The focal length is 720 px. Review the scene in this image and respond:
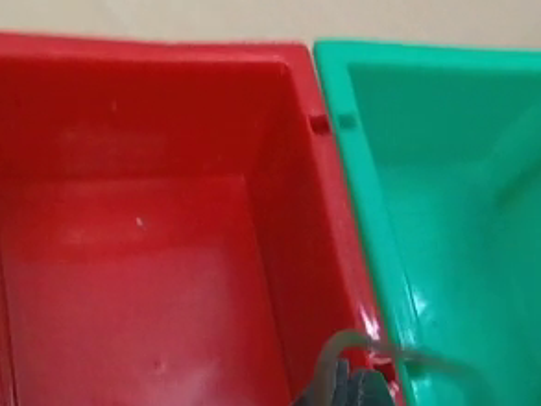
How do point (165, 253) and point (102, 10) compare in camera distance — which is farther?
point (102, 10)

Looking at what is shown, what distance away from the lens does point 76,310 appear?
27.8 cm

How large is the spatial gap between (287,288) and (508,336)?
0.112 metres

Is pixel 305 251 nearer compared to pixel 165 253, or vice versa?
pixel 305 251

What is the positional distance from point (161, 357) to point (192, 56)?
0.361 ft

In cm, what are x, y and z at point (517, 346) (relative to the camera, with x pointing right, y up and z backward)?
(11.3, -6.5, -31.4)

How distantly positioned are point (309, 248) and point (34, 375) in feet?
0.353

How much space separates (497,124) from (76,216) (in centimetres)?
18.3

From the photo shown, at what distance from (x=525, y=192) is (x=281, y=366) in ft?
0.450

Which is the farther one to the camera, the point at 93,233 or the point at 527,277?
the point at 527,277

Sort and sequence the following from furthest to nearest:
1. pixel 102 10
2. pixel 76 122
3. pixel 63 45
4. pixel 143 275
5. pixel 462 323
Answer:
pixel 102 10 → pixel 462 323 → pixel 143 275 → pixel 76 122 → pixel 63 45

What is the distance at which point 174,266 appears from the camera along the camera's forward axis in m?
0.295

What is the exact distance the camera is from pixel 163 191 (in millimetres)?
309

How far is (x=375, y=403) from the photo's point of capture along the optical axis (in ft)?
0.377

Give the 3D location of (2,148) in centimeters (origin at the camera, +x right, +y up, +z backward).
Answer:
(-9.2, 1.8, -27.1)

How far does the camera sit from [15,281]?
10.93 inches

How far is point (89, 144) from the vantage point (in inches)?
10.97

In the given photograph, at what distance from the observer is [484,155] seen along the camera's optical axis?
0.346 m

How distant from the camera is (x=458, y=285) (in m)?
0.323

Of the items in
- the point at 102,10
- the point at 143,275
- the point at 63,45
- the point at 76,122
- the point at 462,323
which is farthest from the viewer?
the point at 102,10

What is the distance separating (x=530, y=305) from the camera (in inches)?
12.50

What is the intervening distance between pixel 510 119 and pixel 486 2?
0.421 ft

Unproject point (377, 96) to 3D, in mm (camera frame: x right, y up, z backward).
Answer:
(42, 41, -287)
